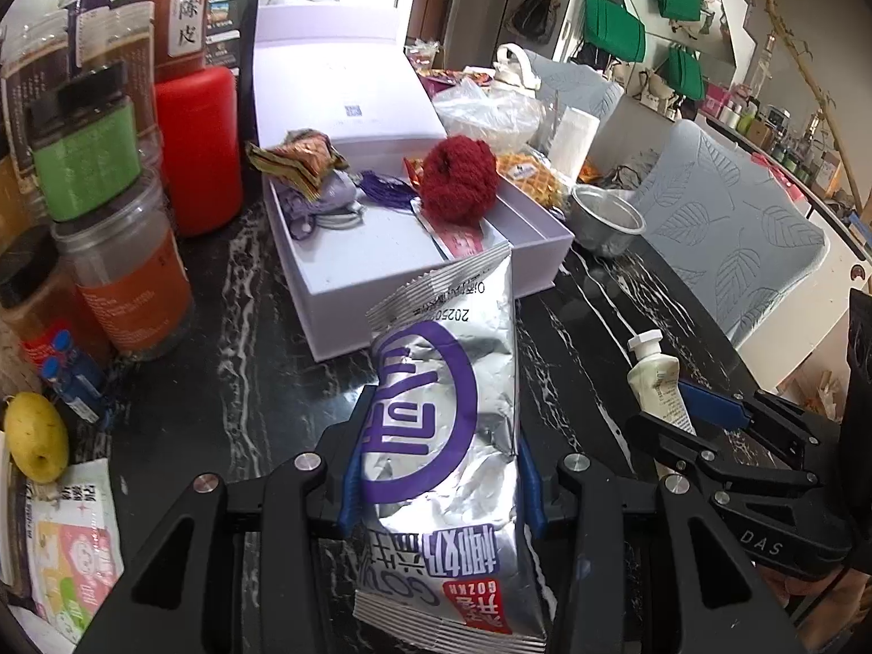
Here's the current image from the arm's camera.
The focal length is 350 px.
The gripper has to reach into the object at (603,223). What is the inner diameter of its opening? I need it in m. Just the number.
0.088
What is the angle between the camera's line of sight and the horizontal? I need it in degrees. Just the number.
49
